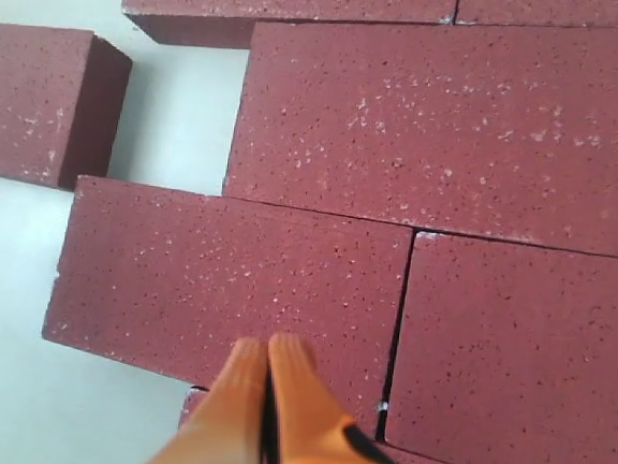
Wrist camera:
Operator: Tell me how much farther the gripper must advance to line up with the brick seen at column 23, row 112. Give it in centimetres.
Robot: It's 32.5 centimetres.
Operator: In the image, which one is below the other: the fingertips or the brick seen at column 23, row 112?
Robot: The fingertips appear below the brick seen at column 23, row 112 in the image.
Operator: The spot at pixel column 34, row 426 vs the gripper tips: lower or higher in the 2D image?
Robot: The spot at pixel column 34, row 426 is lower in the 2D image.
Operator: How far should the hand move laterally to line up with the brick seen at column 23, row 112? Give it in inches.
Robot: It comes to 7.5 inches left.
